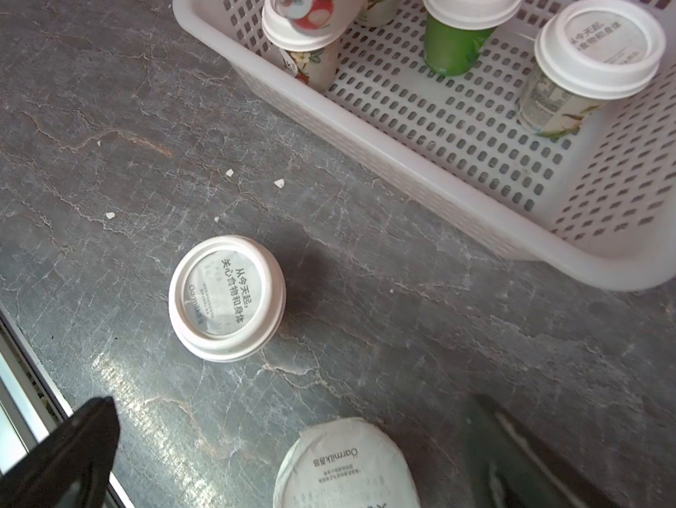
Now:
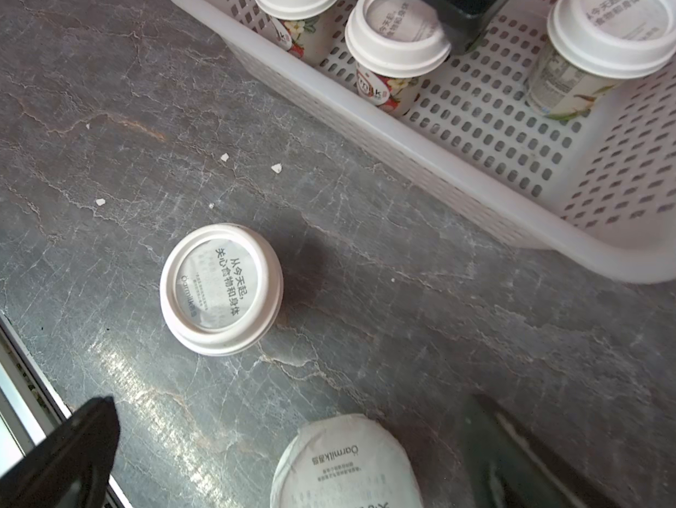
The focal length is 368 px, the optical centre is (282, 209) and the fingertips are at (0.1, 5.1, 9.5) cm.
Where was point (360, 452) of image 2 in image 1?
[359, 455]
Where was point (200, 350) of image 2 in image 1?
[205, 356]
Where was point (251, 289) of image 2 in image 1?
[255, 298]
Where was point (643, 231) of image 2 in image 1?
[626, 243]
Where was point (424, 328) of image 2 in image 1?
[421, 338]
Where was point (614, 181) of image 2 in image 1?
[600, 195]
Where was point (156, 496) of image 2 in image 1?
[162, 502]
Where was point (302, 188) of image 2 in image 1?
[304, 202]
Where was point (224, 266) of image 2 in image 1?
[229, 276]
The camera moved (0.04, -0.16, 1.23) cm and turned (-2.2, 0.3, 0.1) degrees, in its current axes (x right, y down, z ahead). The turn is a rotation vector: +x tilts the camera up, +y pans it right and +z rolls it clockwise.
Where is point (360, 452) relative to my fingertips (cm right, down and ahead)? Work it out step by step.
Match in image 1: (359, 455)
Lens distortion: small, but non-square pixels can throw off triangulation
Estimated depth ≈ 18.2 cm
Right of the camera ≈ 3.8 cm
Down from the camera ≈ 11.2 cm
From the fingertips = (right, down, depth) − fingertips = (3.8, 11.2, 18.2) − (0.1, 5.1, 9.5) = (3.7, 6.1, 8.7) cm
Between the fingers? no
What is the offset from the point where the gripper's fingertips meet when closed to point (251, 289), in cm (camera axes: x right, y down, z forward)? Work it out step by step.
Match in image 1: (255, 298)
Lens distortion: small
Without the rotation = (255, 298) rotated by (2.2, -0.3, -0.1) degrees = (253, 283)
Parallax in y = 283 − 289 = -6 px, too small to triangulate
Estimated depth ≈ 21.6 cm
Right of the camera ≈ -1.8 cm
Down from the camera ≈ 4.4 cm
From the fingertips = (right, down, depth) − fingertips = (-1.8, 4.4, 21.6) − (0.1, 5.1, 9.5) = (-1.9, -0.7, 12.1) cm
Between the fingers? no
